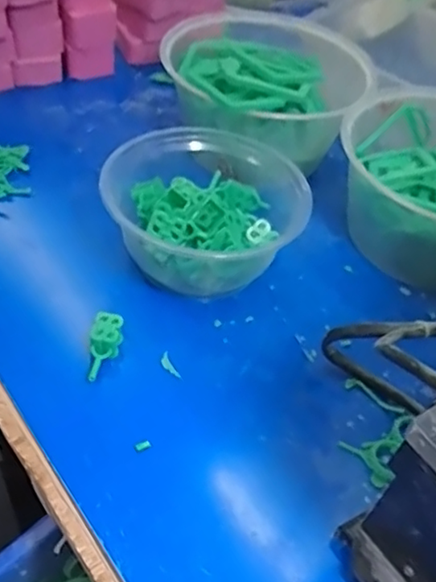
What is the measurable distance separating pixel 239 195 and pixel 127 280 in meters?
0.102

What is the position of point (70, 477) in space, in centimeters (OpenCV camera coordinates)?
(-8.0, 10.0, 31.7)

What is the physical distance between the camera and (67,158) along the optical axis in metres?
0.522

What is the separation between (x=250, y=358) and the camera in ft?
1.298

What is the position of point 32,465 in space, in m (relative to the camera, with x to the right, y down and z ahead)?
(-0.102, 0.096, 0.325)

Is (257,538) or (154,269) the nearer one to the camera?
(257,538)

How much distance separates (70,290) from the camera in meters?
0.421

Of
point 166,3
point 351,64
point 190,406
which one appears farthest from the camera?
point 166,3

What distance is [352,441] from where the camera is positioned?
356 millimetres

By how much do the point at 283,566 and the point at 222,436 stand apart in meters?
0.082

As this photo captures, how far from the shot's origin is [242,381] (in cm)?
38.2

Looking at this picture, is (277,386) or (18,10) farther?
(18,10)

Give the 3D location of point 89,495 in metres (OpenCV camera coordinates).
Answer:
(-0.068, 0.109, 0.312)

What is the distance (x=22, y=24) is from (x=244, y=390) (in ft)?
1.249

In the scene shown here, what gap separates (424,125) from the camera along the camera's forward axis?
504mm

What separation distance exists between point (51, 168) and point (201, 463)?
0.287 meters

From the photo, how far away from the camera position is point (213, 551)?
298mm

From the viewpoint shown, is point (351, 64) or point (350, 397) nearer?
point (350, 397)

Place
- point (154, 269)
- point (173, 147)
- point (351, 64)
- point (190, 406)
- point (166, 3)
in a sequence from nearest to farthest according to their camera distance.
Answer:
point (190, 406) < point (154, 269) < point (173, 147) < point (351, 64) < point (166, 3)

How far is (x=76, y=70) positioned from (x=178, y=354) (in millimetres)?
347

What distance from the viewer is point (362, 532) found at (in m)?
0.301

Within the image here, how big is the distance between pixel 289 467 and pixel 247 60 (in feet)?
1.046

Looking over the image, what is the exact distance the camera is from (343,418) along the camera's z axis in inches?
14.51
